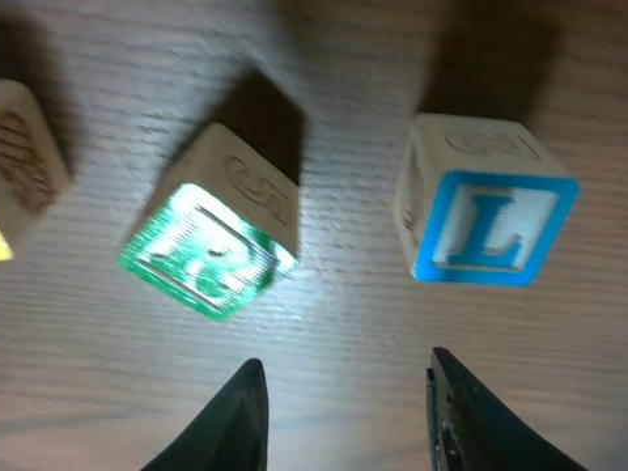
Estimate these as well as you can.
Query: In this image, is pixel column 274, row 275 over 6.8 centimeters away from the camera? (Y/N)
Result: Y.
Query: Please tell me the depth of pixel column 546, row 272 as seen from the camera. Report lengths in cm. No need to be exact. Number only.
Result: 14
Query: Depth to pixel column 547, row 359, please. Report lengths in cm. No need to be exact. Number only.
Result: 17
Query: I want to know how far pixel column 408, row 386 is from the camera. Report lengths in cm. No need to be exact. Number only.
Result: 18
